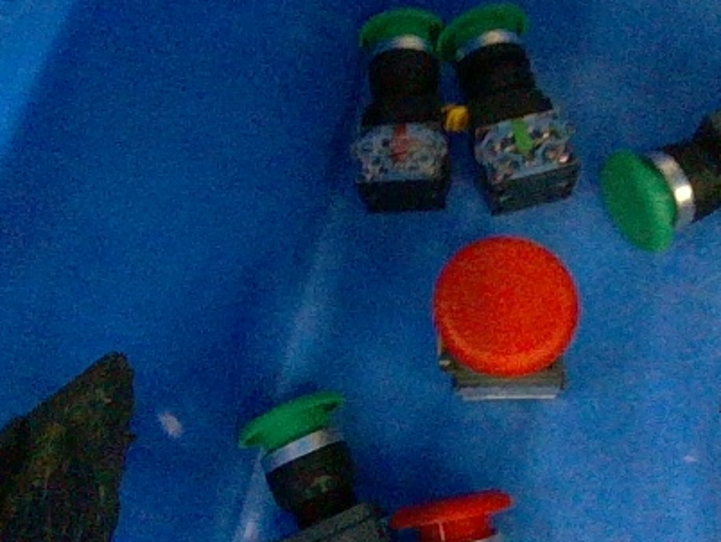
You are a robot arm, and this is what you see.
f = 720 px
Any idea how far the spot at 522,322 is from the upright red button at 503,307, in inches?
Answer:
About 0.3 in
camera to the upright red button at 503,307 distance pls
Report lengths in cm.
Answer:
About 20.0 cm
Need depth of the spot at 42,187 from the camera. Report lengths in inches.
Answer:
About 5.4 in
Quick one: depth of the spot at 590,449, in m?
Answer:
About 0.248 m
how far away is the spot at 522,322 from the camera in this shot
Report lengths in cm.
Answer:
About 19.7 cm
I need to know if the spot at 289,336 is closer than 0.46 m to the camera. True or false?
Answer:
True
